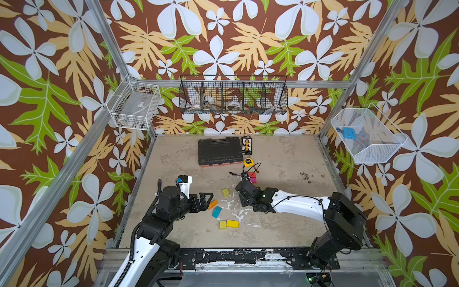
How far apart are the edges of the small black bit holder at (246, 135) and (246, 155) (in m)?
0.155
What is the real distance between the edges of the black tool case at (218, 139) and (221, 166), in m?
0.200
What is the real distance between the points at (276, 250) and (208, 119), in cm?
84.2
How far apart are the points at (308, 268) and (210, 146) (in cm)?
78.4
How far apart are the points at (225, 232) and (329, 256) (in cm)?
42.7
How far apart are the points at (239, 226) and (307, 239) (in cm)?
31.7
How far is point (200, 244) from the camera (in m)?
0.803
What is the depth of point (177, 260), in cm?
67.5
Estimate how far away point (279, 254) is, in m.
0.774
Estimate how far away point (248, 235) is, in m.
0.823
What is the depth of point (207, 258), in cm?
76.6
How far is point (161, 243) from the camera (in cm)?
53.0
